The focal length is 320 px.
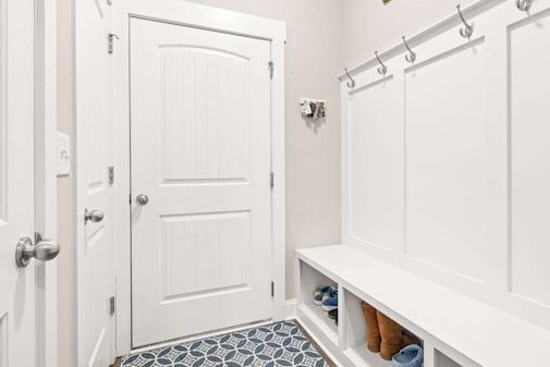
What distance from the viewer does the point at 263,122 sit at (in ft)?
6.80

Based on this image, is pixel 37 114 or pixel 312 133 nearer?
pixel 37 114

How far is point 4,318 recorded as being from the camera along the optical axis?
26.7 inches

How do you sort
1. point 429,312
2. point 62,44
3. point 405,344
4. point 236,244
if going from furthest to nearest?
point 236,244, point 405,344, point 429,312, point 62,44

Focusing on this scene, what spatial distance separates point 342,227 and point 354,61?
3.87 ft

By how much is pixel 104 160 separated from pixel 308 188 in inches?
50.3

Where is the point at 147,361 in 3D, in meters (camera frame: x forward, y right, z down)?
(1.75, -0.68, 0.95)

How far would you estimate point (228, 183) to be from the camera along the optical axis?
202 cm

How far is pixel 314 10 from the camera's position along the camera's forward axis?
2.24m

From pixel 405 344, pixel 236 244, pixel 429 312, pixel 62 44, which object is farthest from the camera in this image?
pixel 236 244

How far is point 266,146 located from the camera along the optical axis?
6.86 ft

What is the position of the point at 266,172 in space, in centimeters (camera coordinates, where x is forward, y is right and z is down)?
(210, -5, -7)

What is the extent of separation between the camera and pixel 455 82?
1404mm

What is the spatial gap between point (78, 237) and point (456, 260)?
1551 mm

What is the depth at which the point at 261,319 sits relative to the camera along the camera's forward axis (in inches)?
83.7

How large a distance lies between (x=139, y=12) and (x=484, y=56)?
177cm

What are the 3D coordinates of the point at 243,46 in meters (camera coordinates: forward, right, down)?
(2.03, -0.20, -0.88)

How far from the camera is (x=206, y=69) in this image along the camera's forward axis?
1946mm

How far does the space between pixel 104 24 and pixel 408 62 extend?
1.57 metres

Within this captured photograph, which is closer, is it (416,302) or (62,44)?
(62,44)

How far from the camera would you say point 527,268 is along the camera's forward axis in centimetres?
116

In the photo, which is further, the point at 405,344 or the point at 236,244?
the point at 236,244

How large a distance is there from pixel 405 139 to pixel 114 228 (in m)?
1.67
